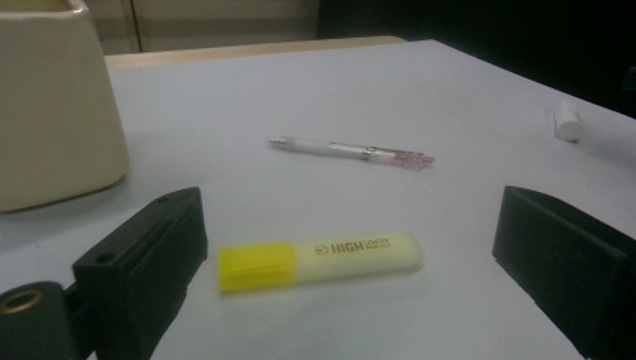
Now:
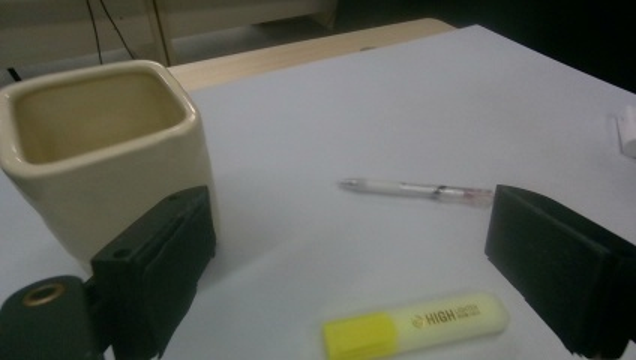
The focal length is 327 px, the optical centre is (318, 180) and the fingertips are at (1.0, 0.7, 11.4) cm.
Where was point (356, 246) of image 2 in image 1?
[274, 192]
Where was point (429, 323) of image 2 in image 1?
[334, 252]
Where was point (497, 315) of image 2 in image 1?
[409, 249]
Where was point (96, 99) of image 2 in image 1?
out of view
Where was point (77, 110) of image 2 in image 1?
out of view
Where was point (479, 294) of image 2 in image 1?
[394, 232]
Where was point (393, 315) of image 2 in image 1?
[296, 243]
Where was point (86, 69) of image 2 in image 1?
out of view
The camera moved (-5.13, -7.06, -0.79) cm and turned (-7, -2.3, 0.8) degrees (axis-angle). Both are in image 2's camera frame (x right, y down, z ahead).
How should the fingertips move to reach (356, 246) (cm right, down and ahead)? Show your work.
Match in image 1: (274, 192)
Lens distortion: small
Without the rotation = (274, 192) rotated by (7, 2.3, -0.8) degrees = (287, 153)
Shift in y = 153 - 246 = -93 px
Pixels from centre = 153 - 180 = -27 px
Depth = (focal length × move down - pixels from centre × move ahead) / shift = (327 × (-7.06) - (-27) × (-0.79)) / (-93) = (-2308.62 - 21.33) / (-93) = -2329.95 / (-93) = 25.1 cm
Right of the camera = (x - centre x) × depth / focal length = (356 - 318) × 25.1 / 327 = 2.9 cm
Down from the camera = (y - centre y) × depth / focal length = (246 - 180) × 25.1 / 327 = 5.1 cm
From the fingertips = (right, down, depth) - fingertips = (2.9, 5.1, 25.1) - (1.0, 0.7, 11.4) = (1.9, 4.4, 13.7) cm
Between the fingers? no
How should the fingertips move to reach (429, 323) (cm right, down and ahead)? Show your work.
Match in image 1: (334, 252)
Lens distortion: small
Without the rotation = (334, 252) rotated by (7, 2.3, -0.8) degrees = (347, 211)
Shift in y = 211 - 323 = -112 px
Pixels from centre = 211 - 180 = 31 px
Depth = (focal length × move down - pixels from centre × move ahead) / shift = (327 × (-7.06) - 31 × (-0.79)) / (-112) = (-2308.62 - (-24.49)) / (-112) = -2284.13 / (-112) = 20.4 cm
Right of the camera = (x - centre x) × depth / focal length = (429 - 318) × 20.4 / 327 = 6.9 cm
Down from the camera = (y - centre y) × depth / focal length = (323 - 180) × 20.4 / 327 = 8.9 cm
From the fingertips = (right, down, depth) - fingertips = (6.9, 8.9, 20.4) - (1.0, 0.7, 11.4) = (5.9, 8.2, 9.0) cm
Between the fingers? no
